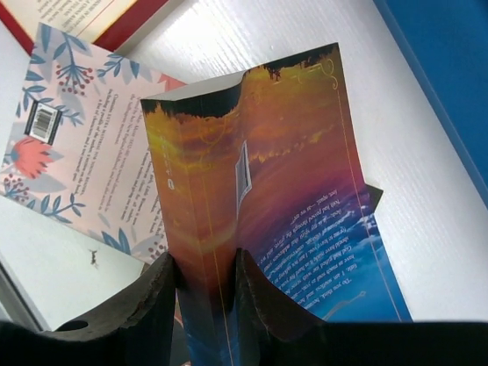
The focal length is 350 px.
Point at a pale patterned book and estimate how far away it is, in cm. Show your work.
Position in the image: (77, 149)
Opposite edges: (77, 230), (124, 58)
Size in pixels = sqrt((124 - 77)**2 + (230 - 58)**2) = 178 px
Actual size ~ 12.6 cm
Distance from the camera = focal length * actual size / size in pixels = 350 * 12.6 / 178 = 24.8 cm
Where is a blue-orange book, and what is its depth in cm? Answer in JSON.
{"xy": [278, 175], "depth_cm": 17.6}
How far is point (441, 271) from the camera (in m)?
0.256
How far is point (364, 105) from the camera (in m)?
0.250
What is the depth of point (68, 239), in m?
0.290
